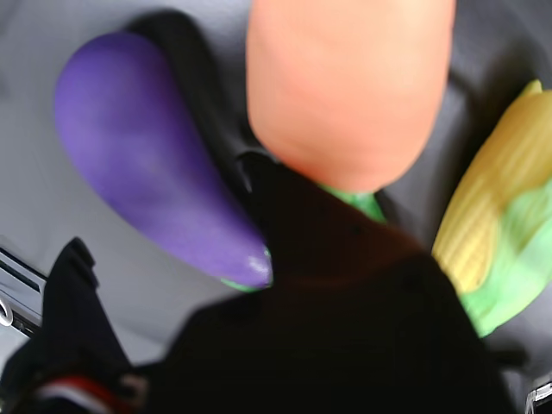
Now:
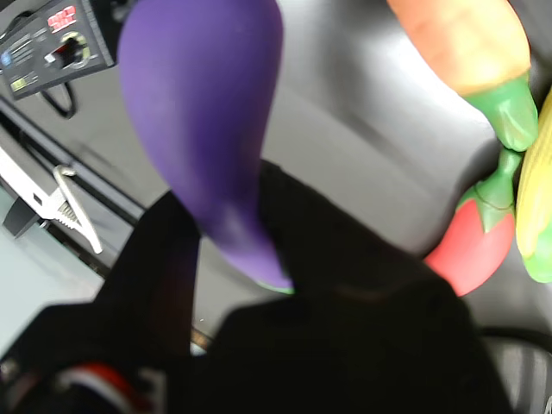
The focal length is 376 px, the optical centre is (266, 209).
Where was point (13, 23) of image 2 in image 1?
out of view
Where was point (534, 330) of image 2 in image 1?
[497, 351]
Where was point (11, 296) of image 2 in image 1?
out of view
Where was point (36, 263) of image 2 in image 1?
out of view
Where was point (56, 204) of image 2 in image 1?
out of view
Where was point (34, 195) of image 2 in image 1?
out of view
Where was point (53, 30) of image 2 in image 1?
out of view
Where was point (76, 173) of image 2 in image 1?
out of view
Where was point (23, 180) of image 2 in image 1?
out of view
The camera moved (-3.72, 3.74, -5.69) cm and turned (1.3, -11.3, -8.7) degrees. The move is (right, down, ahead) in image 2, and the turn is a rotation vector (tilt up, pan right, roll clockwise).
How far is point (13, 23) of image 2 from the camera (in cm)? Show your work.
Match in image 1: out of view, so can't triangulate
Depth ≈ 20.6 cm
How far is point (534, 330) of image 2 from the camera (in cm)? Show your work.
Match in image 1: (497, 351)
Lens distortion: too large to triangulate
Depth ≈ 24.2 cm
